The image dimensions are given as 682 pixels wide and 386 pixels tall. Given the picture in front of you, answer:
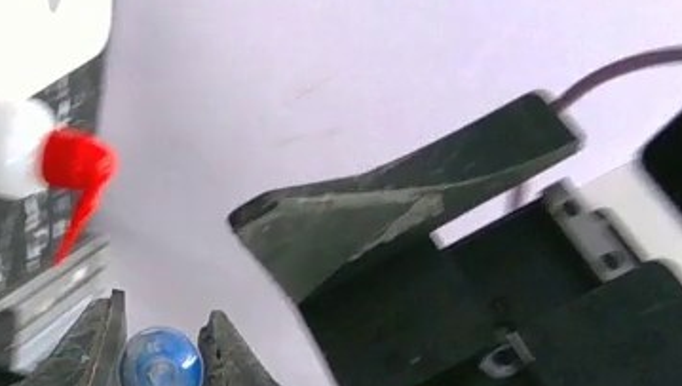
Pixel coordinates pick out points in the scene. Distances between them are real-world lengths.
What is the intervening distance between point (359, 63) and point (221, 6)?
0.143 metres

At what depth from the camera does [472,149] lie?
255 millimetres

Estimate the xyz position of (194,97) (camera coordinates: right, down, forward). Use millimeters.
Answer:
(-146, -94, 807)

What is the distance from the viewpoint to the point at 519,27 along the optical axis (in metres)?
0.763

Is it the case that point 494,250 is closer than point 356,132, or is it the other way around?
point 494,250

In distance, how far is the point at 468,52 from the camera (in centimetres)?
77.1

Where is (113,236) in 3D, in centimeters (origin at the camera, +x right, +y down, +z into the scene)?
(-24.3, 4.7, 85.2)

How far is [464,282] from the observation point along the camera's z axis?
263 millimetres

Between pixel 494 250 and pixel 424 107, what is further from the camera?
pixel 424 107

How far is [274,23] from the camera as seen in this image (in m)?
0.783

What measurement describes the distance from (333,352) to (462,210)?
0.058 metres

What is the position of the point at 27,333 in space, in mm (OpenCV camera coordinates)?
(-293, 133, 732)

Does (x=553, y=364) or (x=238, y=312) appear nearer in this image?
(x=553, y=364)

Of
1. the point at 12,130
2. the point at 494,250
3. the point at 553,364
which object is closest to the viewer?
the point at 553,364

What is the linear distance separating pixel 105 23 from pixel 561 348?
0.589 metres

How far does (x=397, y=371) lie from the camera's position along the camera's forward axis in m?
0.255

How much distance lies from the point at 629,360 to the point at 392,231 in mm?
73

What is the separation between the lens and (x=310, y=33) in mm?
781

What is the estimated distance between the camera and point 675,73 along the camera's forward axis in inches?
29.89

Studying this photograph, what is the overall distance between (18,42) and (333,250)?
440 mm

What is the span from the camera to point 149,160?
827mm

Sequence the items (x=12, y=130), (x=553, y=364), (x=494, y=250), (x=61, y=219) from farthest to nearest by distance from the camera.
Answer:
(x=61, y=219) → (x=12, y=130) → (x=494, y=250) → (x=553, y=364)

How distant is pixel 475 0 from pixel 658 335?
0.555 metres
